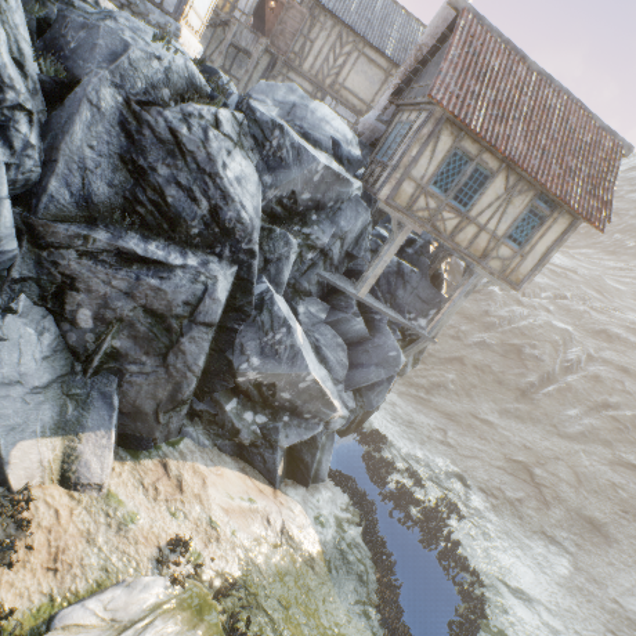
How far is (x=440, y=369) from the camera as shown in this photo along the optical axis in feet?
108

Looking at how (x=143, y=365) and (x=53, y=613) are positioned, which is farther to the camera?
(x=143, y=365)

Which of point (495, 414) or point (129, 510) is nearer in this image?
point (129, 510)

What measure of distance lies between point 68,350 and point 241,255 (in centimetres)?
440

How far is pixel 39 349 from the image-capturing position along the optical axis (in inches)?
310

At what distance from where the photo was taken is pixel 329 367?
15.3 m

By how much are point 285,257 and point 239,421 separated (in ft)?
16.3

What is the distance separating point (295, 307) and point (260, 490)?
19.2 feet

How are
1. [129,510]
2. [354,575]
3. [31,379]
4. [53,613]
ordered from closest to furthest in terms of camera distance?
[53,613], [31,379], [129,510], [354,575]

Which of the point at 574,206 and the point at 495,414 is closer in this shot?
the point at 574,206

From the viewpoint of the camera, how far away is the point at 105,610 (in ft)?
23.0

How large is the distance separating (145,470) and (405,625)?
9332 mm

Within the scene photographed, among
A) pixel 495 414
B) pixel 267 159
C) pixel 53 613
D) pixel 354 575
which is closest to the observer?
pixel 53 613

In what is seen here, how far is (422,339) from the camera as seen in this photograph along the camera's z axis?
55.2ft

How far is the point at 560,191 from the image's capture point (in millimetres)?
14603

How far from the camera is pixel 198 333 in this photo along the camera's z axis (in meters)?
9.76

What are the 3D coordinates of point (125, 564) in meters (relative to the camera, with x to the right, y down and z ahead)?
(-3.62, 4.63, 7.90)

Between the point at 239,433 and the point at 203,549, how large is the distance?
3.66 m

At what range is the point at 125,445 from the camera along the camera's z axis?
386 inches

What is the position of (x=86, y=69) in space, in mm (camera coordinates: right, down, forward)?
(-4192, -4459, 7901)

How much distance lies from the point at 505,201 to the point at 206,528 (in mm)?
13061

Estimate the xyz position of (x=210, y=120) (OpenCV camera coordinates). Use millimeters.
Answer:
(-2370, -4293, 9722)

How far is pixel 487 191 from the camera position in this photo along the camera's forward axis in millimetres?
14598
